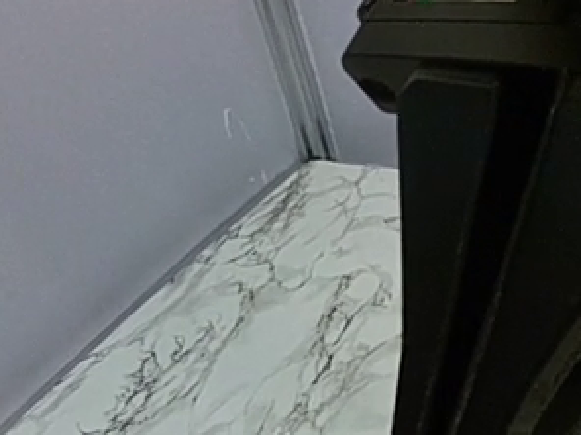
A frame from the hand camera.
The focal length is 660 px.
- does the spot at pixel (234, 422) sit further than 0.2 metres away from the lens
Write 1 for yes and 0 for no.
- 1
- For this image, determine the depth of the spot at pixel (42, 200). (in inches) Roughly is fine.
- Its depth is about 22 inches.
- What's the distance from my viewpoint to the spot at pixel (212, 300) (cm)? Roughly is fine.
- About 59 centimetres from the camera.
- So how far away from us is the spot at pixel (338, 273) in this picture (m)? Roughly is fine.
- The camera is 0.57 metres from the spot at pixel (338, 273).
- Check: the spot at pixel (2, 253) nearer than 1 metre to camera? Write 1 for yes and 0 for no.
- 1
